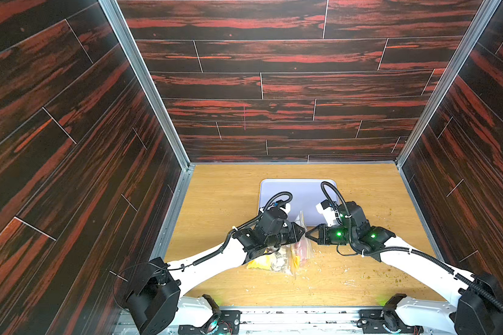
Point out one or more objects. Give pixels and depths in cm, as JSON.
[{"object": "aluminium front base rail", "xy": [262, 326], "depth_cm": 75.8}]
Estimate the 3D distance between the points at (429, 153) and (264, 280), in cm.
90.2
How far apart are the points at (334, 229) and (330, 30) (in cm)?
65.7
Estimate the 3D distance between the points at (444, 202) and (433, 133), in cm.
30.9
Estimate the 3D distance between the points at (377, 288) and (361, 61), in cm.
84.3
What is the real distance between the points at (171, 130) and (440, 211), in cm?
125.1
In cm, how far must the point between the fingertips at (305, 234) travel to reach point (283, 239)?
12.7
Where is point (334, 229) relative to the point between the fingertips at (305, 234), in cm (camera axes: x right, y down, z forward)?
8.3, -3.7, -9.2
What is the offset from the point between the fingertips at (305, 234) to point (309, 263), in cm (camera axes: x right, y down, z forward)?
2.5, 13.5, 9.0
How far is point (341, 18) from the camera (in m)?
0.73
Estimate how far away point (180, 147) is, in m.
1.15
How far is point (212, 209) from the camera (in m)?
1.04
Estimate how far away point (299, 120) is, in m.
1.02
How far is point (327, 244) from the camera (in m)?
0.69
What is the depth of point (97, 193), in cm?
67.1
